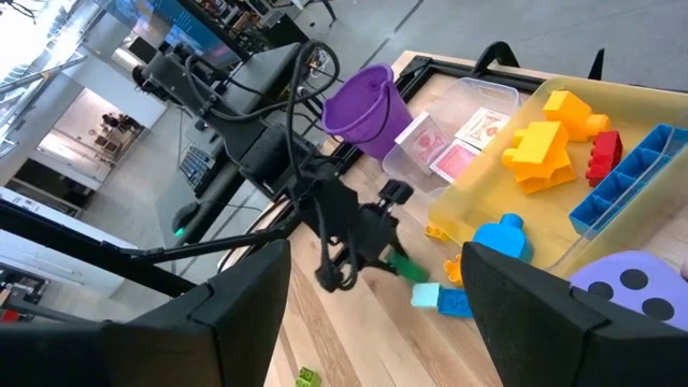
[request] Give your best guess for how wide the yellow block near (529, 159) is. Use metres. A rough figure will do.
[reply] About 0.06 meters.
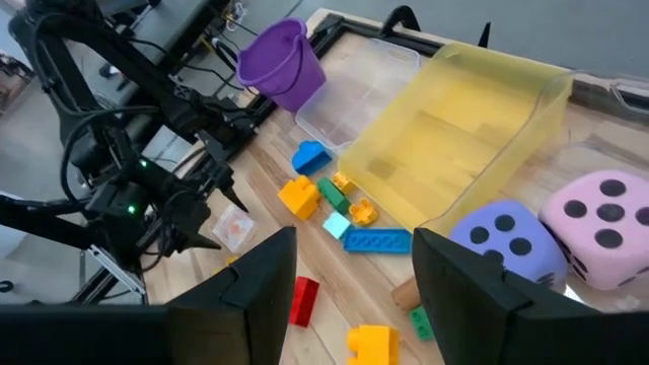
[request] Give your best guess for how wide the blue block near (311, 157) is. Use metres. A rough figure will do.
[reply] About 0.07 meters.
